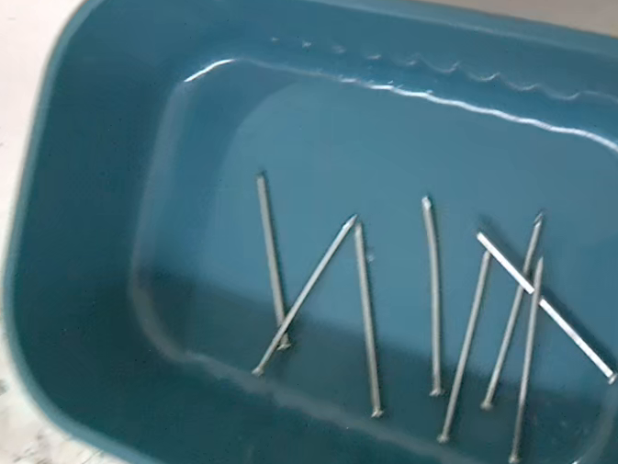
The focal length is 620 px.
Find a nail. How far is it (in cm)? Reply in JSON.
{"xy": [485, 254], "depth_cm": 24.7}
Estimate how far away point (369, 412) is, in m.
0.258
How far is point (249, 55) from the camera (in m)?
0.274
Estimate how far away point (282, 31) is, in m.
0.245
